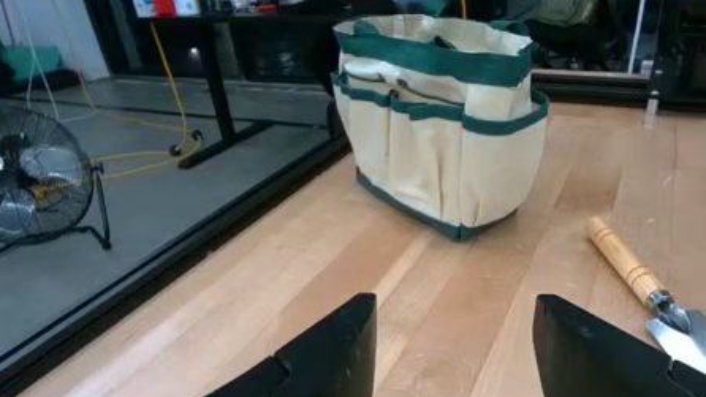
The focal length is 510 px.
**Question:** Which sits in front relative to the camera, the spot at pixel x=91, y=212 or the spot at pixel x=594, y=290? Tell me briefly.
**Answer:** The spot at pixel x=594, y=290 is closest.

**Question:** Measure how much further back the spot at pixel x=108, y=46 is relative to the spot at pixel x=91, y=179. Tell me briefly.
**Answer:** It's 6.6 feet deeper.

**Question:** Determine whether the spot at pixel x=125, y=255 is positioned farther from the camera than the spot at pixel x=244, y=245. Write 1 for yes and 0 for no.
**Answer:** 1

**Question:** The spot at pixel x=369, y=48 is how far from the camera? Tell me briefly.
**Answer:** Estimated at 1.3 feet.

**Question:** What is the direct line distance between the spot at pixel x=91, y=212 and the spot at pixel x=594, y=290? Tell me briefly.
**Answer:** About 7.6 feet apart.

